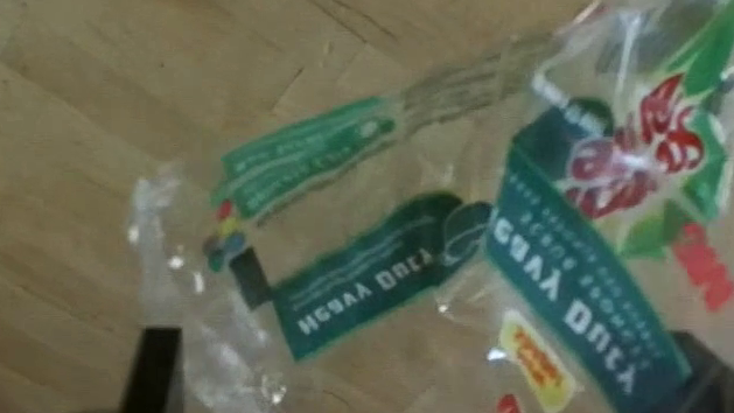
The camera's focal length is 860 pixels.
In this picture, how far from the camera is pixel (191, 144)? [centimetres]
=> 36.8 cm.
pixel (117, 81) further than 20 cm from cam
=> Yes.
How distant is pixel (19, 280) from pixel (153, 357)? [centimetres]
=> 28.2 cm.
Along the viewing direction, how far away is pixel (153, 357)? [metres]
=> 0.137 m.
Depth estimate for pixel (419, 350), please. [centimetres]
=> 43.5 cm.
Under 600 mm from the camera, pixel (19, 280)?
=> Yes.
